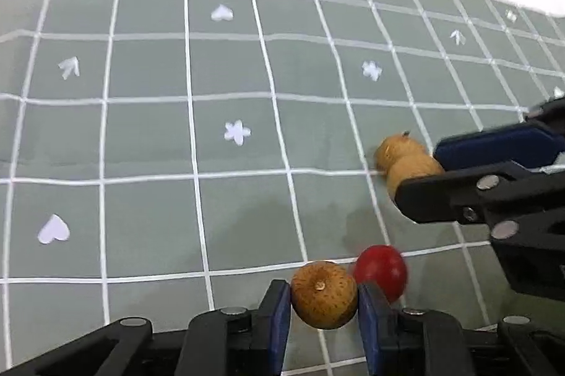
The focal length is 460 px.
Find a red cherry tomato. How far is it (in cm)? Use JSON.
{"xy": [380, 264], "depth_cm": 20.4}
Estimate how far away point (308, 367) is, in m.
0.19
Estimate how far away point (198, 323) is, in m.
0.10
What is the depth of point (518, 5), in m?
0.42
